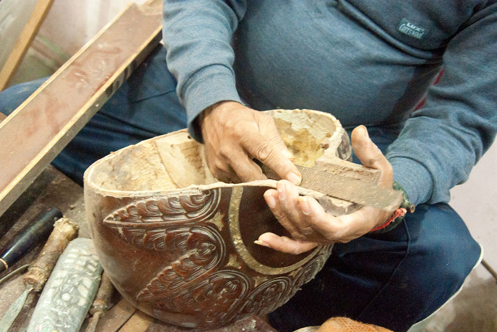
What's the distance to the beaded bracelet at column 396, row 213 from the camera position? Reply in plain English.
The image puts the beaded bracelet at column 396, row 213 at a depth of 0.557 m.
